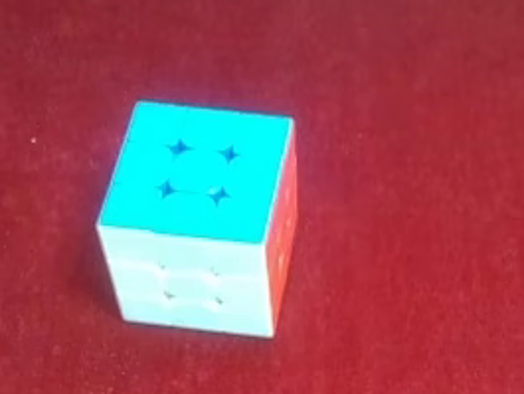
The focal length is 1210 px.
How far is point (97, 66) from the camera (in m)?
0.501
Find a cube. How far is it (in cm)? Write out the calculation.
Pixel: (198, 214)
Endpoints: (184, 328), (209, 110)
Size in the image = √((209 - 184)² + (328 - 110)²) = 219 px
True size ≈ 7.6 cm
Distance = focal length · true size / size in the image = 1210 · 7.6 / 219 = 42.0 cm
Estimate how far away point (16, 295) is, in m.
0.439
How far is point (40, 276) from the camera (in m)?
0.444
